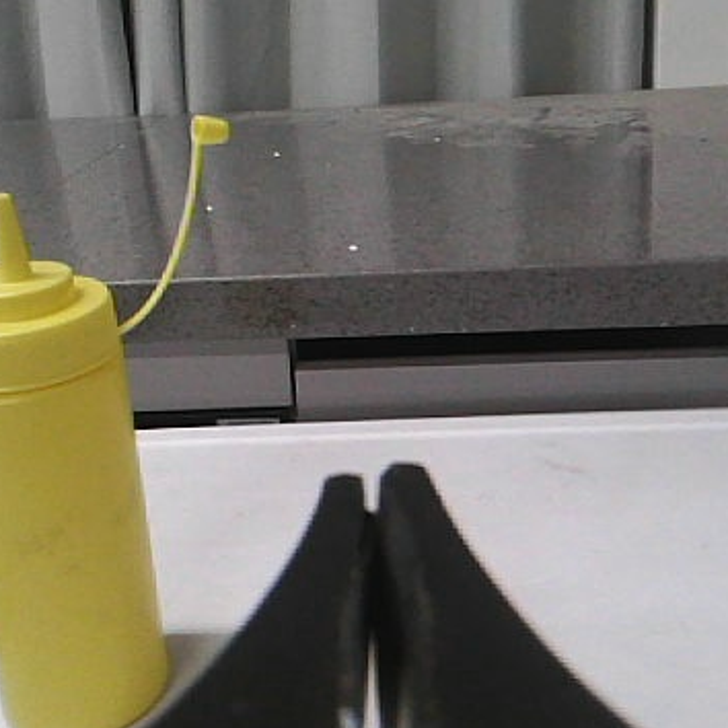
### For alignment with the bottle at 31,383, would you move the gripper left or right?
left

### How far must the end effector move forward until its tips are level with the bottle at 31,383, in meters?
around 0.199m

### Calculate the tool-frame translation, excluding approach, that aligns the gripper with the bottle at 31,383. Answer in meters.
left by 0.116m; down by 0.081m

